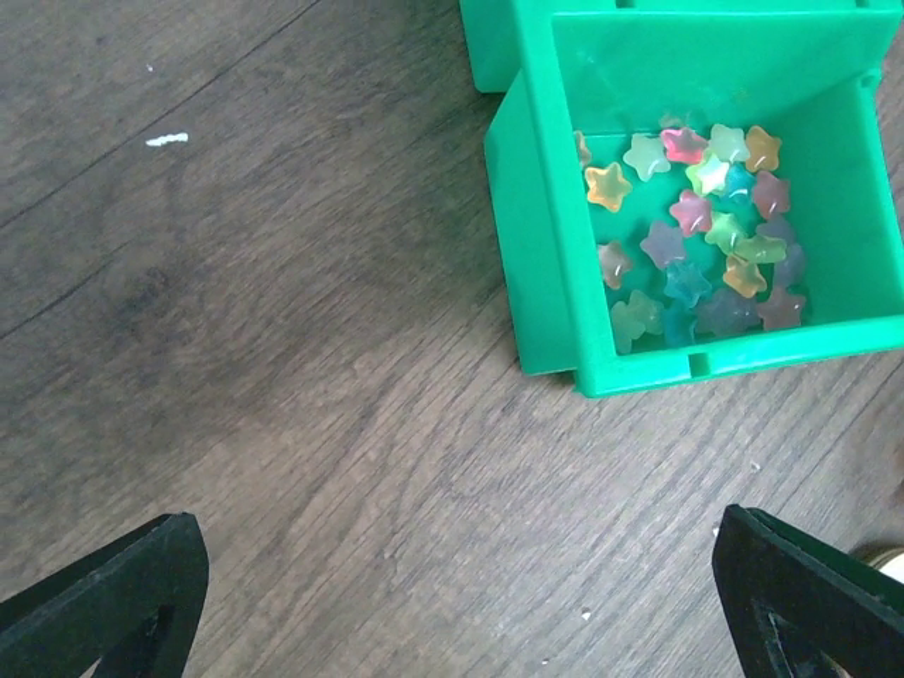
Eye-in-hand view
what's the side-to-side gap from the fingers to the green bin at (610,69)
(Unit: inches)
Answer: Probably 2.1 in to the right.
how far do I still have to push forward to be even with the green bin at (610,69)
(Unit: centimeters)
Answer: Roughly 14.5 cm ahead of the tips.
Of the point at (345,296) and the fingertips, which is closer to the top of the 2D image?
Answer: The point at (345,296) is nearer the top of the 2D image than the fingertips.
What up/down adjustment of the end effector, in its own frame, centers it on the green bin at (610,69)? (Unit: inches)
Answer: Shift 3.1 in up.
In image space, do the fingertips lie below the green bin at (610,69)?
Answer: Yes.
